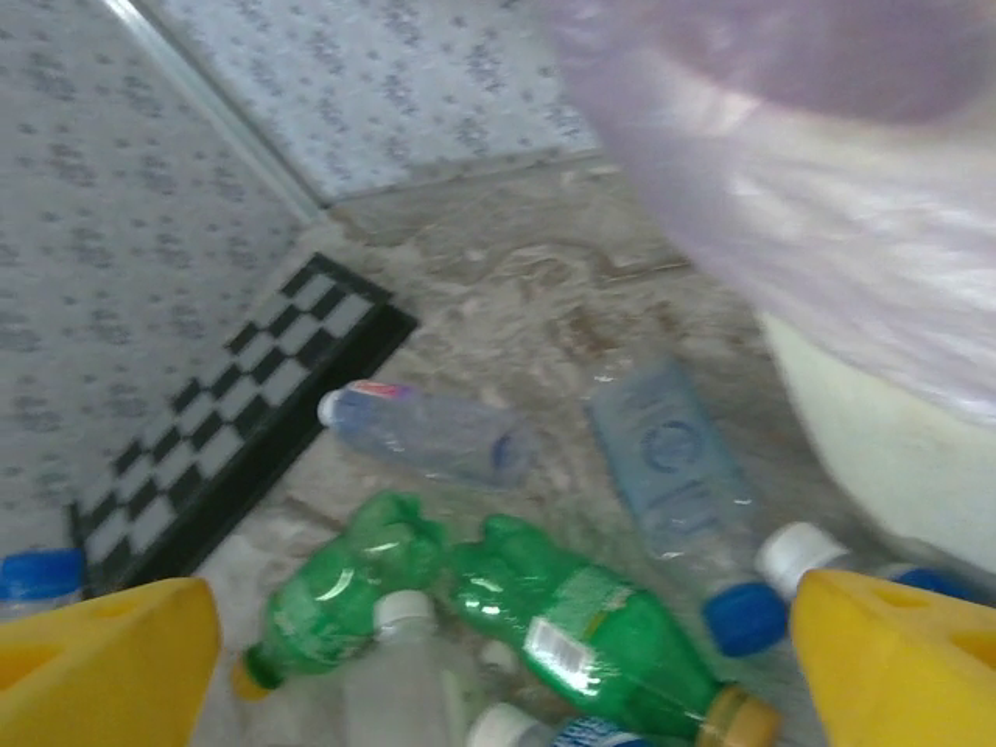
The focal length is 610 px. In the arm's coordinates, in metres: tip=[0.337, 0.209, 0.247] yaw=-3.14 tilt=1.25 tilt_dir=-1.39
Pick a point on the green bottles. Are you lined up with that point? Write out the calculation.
Green bottles: pixel (335, 598)
Spot straight below the gripper: below the image
Error right in the image ≈ -0.201 m
Error up in the image ≈ 0.107 m
Image right, in the arm's axes = (cos(yaw), sin(yaw)) = (cos(-3.14), sin(-3.14)) = (-1.000, -0.002)
Image up, in the arm's axes = (-sin(yaw), cos(yaw)) = (0.002, -1.000)
Move = error right × image right + error up × image up = -0.201 × (-1.000, -0.002) + 0.107 × (0.002, -1.000) = (0.201, -0.107) m
Goal = tip + move = (0.337, 0.209) + (0.201, -0.107) = (0.538, 0.102) m
Distance to move = √(0.201² + (-0.107)²) = 0.228 m
Lined up (within 0.02 m)? 0.228 ≥ 0.02, so no
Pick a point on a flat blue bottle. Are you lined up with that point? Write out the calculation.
Flat blue bottle: pixel (669, 452)
Spot straight below the gripper: below the image
Error right in the image ≈ 0.001 m
Error up in the image ≈ 0.132 m
Image right, in the arm's axes = (cos(yaw), sin(yaw)) = (cos(-3.14), sin(-3.14)) = (-1.000, -0.002)
Image up, in the arm's axes = (-sin(yaw), cos(yaw)) = (0.002, -1.000)
Move = error right × image right + error up × image up = 0.001 × (-1.000, -0.002) + 0.132 × (0.002, -1.000) = (-0.001, -0.132) m
Goal = tip + move = (0.337, 0.209) + (-0.001, -0.132) = (0.336, 0.077) m
Distance to move = √((-0.001)² + (-0.132)²) = 0.132 m
Lined up (within 0.02 m)? 0.132 ≥ 0.02, so no
